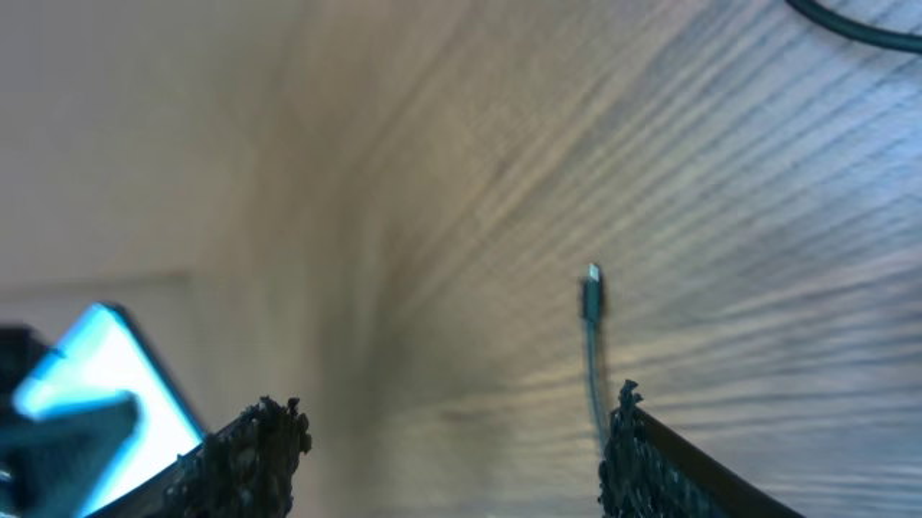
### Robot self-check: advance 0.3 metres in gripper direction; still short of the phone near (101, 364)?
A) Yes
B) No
B) No

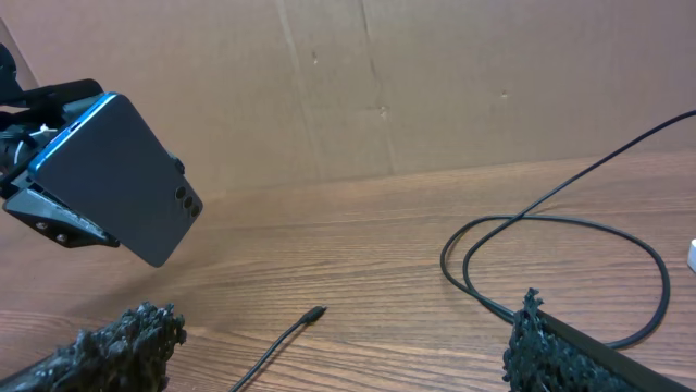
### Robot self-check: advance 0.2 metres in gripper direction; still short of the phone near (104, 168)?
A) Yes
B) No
B) No

